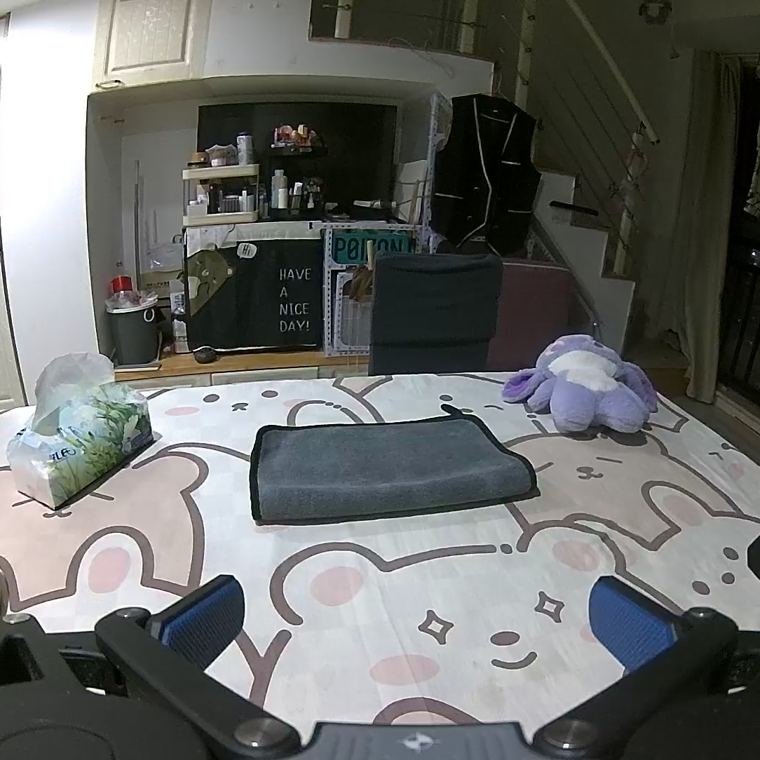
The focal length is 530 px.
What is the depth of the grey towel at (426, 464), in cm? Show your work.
True size ≈ 30.2 cm
Edge pixels: (250, 477), (522, 457)
Size in the image = √((522 − 250)² + (477 − 457)²) = 273 px
Distance = focal length × true size / size in the image = 530 × 30.2 / 273 = 58.6 cm
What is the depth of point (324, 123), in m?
2.110
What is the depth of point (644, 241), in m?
2.747
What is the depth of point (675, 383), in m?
2.920
